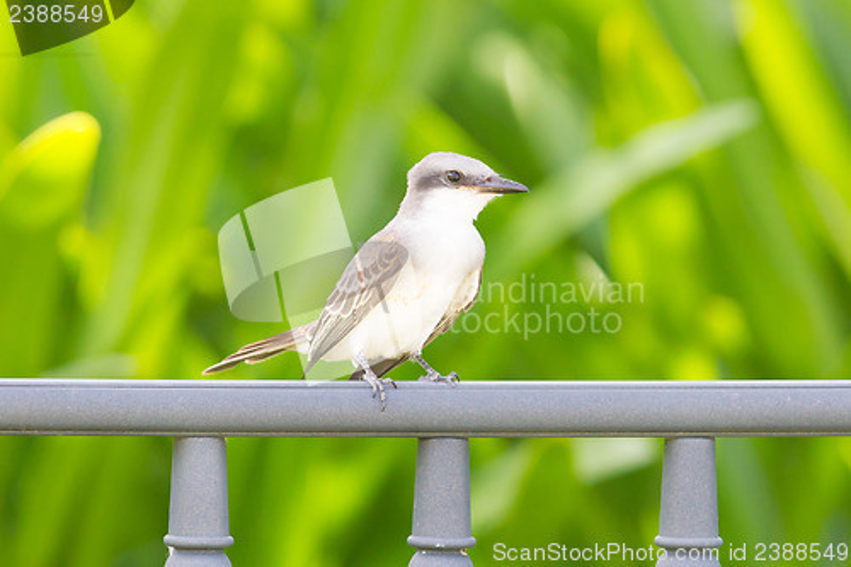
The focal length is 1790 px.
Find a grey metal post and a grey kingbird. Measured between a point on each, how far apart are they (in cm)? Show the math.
Grey metal post: pixel (198, 504), depth ≈ 82.1 cm
Grey kingbird: pixel (402, 278), depth ≈ 92.1 cm
Difference in the image plane ≈ 13.9 cm
Depth difference = 92.1 - 82.1 = 10.0 cm
Distance = √(difference in the image plane² + depth difference²) = √(13.9² + 10.0²) = 17.1 cm
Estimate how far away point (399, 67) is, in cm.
119.1
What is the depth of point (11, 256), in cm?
114.1
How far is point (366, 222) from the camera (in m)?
1.202
